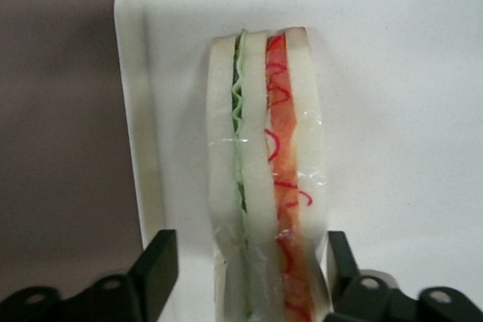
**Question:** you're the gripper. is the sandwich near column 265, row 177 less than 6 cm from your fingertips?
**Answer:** Yes

